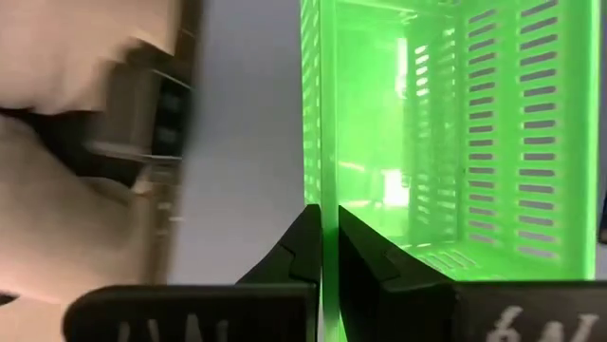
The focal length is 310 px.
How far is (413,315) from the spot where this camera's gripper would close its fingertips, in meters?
0.061

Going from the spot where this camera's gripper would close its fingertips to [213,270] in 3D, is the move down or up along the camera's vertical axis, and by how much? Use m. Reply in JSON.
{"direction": "down", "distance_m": 0.037}

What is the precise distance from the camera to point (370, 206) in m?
0.175

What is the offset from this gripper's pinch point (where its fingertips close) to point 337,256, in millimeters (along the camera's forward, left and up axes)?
(-19, 0, -6)

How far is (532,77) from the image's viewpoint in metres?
0.152

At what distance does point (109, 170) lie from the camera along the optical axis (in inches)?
6.69

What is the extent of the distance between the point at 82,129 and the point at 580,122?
9.79 inches

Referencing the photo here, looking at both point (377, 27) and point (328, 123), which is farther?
point (377, 27)

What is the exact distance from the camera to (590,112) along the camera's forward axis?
13.5 cm

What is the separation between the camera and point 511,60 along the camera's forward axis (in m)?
0.159

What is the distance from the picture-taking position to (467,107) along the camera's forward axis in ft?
0.589

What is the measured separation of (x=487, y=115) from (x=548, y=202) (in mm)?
54

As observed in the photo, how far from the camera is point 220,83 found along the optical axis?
0.169m

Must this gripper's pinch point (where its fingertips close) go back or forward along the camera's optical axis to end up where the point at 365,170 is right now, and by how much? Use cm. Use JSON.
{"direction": "forward", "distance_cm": 6.5}

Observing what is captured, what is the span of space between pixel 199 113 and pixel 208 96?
1.0 centimetres

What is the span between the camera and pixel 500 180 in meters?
0.167

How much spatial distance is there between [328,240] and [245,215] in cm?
9.1

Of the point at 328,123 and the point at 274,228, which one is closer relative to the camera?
the point at 328,123

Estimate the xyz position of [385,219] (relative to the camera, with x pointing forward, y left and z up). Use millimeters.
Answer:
(177, -48, -28)

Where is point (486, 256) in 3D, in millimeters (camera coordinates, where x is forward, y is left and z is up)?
(168, -101, -47)

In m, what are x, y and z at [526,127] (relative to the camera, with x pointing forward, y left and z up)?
(0.156, -0.114, 0.022)

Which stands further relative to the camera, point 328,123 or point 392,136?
point 392,136

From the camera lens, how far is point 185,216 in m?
0.171

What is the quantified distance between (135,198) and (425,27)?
0.631 ft

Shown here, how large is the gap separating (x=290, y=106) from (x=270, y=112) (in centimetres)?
1.1
